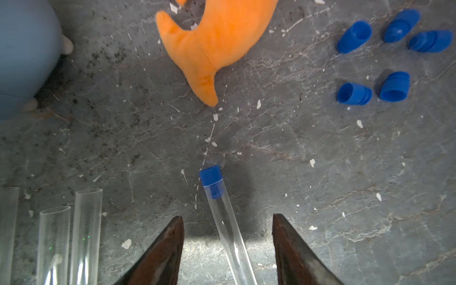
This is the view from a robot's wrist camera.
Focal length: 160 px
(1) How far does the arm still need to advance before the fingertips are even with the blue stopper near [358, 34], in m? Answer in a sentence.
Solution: For the fingertips to be even with the blue stopper near [358, 34], the arm must advance 0.079 m.
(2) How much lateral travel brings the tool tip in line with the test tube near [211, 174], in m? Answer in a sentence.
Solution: Measured left/right from the fingertips, the test tube near [211, 174] sits 0.012 m left.
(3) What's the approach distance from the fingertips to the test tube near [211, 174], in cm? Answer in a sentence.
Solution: Measured along the approach axis, the fingertips are short of the test tube near [211, 174] by 2.8 cm.
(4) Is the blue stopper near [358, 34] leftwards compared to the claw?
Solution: No
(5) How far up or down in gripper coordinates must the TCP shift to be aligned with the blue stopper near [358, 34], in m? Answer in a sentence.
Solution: The TCP, moving up or down in the gripper's frame to center on the blue stopper near [358, 34], needs to go 0.098 m up.
